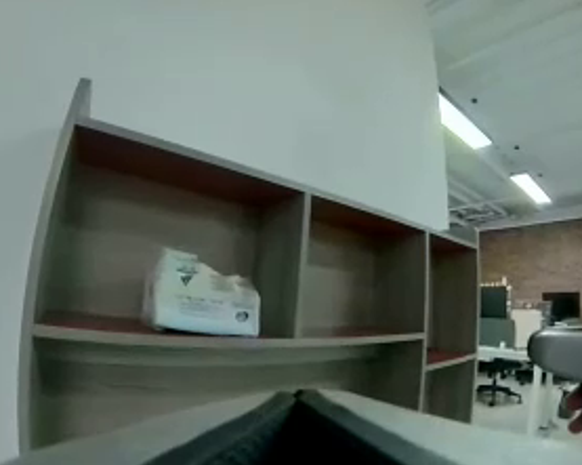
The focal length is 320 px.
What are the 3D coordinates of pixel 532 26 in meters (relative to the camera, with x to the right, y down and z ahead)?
(1.589, -1.390, 1.584)

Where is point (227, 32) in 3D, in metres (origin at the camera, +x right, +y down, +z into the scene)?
(-0.124, -0.389, 0.558)

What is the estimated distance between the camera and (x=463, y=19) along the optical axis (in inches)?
67.07

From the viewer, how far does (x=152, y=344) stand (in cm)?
30.5

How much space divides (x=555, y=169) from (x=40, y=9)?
4.890 meters

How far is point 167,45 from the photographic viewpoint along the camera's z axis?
1.591 ft

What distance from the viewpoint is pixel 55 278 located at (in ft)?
1.179

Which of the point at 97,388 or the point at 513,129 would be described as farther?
the point at 513,129

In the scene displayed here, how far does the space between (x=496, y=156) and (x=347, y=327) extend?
369.1cm

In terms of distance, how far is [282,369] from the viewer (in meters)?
0.538

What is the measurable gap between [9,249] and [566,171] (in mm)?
5088

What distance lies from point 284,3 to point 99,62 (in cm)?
45.3

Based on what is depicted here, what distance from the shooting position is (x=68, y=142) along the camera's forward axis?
0.921 ft

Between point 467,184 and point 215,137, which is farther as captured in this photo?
point 467,184

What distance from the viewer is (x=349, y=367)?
62.6 cm

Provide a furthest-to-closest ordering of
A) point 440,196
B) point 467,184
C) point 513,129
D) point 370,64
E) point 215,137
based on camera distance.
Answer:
point 467,184
point 513,129
point 440,196
point 370,64
point 215,137

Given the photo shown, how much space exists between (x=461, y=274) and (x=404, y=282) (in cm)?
24.8

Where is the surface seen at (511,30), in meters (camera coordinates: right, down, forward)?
(1.477, -1.383, 1.678)

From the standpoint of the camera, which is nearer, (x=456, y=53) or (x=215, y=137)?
(x=215, y=137)

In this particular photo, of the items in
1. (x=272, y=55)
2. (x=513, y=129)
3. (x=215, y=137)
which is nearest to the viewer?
(x=215, y=137)

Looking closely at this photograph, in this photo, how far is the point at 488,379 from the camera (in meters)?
3.585

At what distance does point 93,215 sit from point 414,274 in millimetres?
573

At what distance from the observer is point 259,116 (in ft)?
1.889
